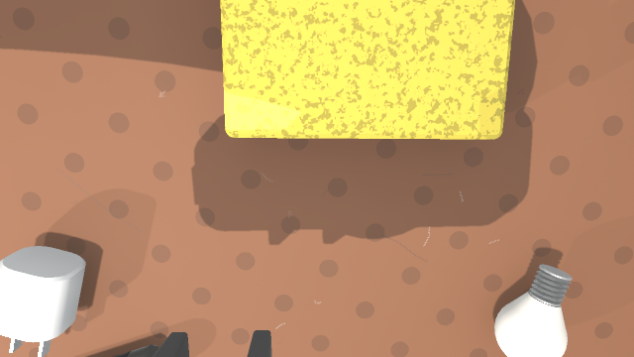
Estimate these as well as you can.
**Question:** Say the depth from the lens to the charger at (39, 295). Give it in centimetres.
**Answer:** Roughly 17.2 cm.

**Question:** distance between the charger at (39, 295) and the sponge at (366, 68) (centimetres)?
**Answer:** Roughly 16.2 cm.

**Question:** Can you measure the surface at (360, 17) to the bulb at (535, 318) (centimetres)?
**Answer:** Roughly 14.7 cm.

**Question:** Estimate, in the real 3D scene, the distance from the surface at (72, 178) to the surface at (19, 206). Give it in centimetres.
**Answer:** Roughly 3.0 cm.

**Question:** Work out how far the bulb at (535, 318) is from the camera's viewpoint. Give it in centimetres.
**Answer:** Roughly 18.0 cm.

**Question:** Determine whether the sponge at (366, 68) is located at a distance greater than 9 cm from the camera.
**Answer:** Yep.

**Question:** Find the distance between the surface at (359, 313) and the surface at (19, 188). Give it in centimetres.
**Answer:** Roughly 17.0 cm.

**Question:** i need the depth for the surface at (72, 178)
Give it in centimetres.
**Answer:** Roughly 19.0 cm.

